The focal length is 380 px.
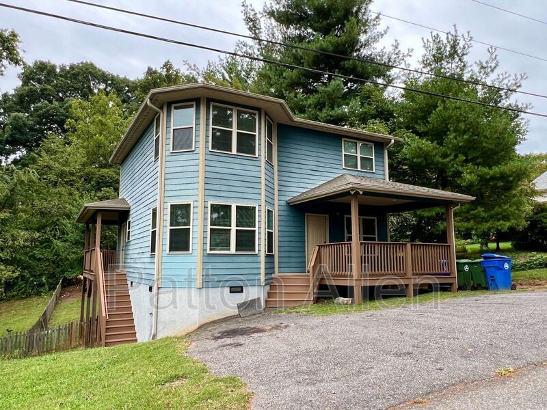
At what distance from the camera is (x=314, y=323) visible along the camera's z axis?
7.73 m

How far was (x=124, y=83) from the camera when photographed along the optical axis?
38.5 m

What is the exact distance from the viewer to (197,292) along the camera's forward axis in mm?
9602

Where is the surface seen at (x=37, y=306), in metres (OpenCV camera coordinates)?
(-11.86, 5.11, 19.09)

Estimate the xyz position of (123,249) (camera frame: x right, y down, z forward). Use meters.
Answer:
(-6.34, 1.89, 16.02)

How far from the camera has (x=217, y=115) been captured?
10609mm

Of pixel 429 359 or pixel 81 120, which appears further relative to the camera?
pixel 81 120

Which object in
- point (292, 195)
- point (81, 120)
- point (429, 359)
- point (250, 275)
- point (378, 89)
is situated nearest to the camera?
point (429, 359)

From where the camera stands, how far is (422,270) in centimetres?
1116

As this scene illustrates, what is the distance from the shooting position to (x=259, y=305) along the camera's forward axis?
10391 millimetres

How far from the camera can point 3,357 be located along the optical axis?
10031 millimetres

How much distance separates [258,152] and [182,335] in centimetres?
540

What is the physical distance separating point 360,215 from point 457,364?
31.2ft

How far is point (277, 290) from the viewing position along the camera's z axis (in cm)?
1094

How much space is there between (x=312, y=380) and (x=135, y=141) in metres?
12.2

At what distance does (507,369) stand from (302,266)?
27.0ft

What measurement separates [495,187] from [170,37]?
47.5ft

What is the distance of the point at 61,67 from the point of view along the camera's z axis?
38781 millimetres

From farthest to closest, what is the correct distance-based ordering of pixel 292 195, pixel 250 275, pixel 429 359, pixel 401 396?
pixel 292 195
pixel 250 275
pixel 429 359
pixel 401 396

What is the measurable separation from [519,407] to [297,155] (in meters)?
10.3

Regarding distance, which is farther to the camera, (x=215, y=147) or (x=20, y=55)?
(x=20, y=55)

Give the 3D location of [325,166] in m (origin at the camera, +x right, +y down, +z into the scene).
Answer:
(1.84, -1.38, 13.51)

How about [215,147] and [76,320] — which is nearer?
[215,147]
